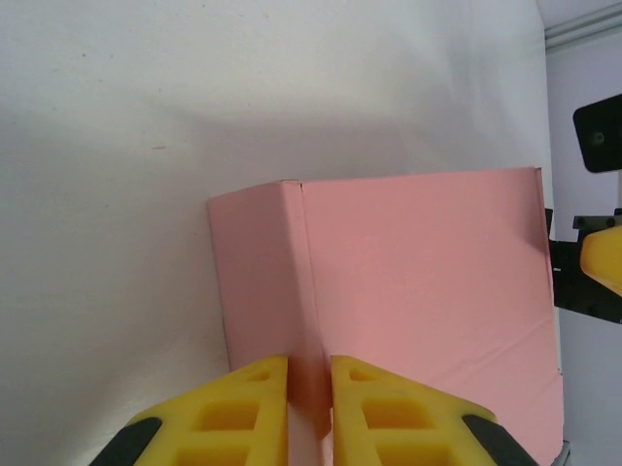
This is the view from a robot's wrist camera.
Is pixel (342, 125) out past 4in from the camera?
Yes
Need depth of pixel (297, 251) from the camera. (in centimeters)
9cm
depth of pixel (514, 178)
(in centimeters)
17cm
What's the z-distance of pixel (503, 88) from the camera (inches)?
17in
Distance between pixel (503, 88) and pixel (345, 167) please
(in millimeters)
353mm
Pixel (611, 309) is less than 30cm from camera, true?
Yes
